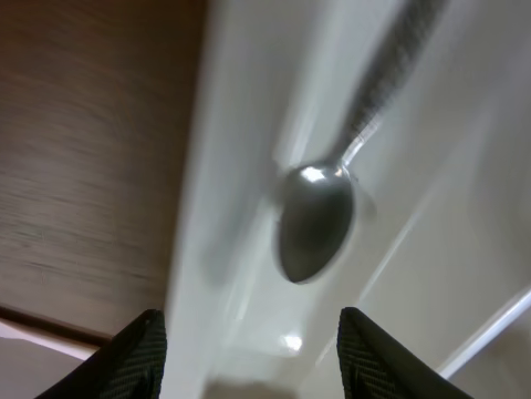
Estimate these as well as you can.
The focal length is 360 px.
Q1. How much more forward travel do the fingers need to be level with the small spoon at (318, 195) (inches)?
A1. Counting only the direction the gripper points, the small spoon at (318, 195) is ahead of the jaw tips by 2.3 in.

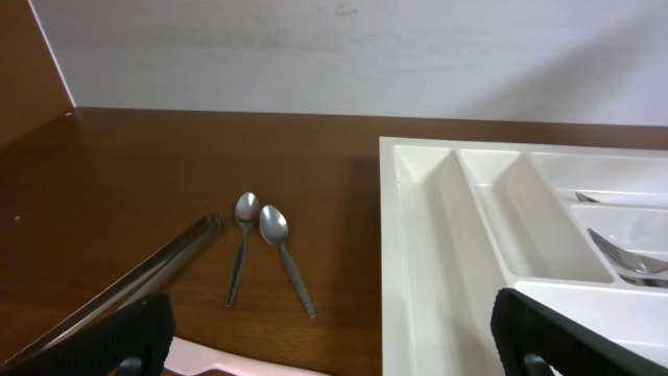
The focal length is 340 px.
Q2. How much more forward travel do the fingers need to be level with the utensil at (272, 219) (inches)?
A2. Counting only the direction the gripper points, the utensil at (272, 219) is ahead of the jaw tips by 8.9 in.

